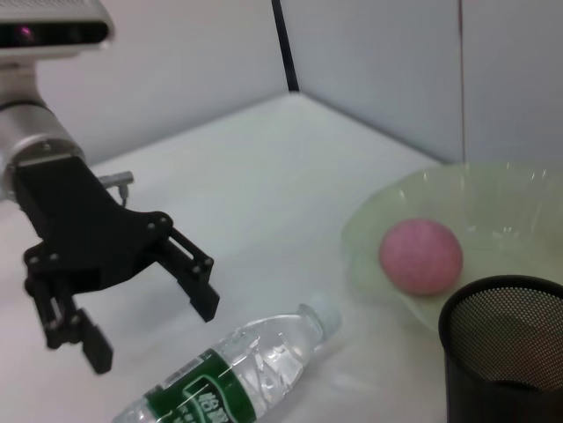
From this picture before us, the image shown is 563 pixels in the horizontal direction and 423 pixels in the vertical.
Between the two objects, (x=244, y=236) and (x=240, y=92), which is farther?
(x=240, y=92)

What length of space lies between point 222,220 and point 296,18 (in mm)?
374

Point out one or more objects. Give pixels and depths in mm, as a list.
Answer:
- peach (420, 256): 422 mm
- bottle (229, 371): 357 mm

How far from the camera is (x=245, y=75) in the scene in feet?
2.883

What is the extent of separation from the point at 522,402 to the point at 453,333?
0.194ft

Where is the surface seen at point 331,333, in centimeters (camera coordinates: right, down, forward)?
(3.4, 9.4, 41.3)

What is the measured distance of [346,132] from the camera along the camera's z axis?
74.4 cm

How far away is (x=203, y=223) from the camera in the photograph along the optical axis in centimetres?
62.3

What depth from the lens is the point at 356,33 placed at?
68.7 cm

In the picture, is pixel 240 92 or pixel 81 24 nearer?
pixel 81 24

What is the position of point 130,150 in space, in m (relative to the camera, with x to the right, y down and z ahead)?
(-0.251, -0.100, 0.858)

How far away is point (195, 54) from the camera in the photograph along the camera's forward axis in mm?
830

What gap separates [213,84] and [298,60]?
0.471 feet

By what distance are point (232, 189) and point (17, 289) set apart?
268 millimetres

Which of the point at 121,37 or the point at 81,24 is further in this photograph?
the point at 121,37

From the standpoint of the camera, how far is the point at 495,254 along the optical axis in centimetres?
47.6

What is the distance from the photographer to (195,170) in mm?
739

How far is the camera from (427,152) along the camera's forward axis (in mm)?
657
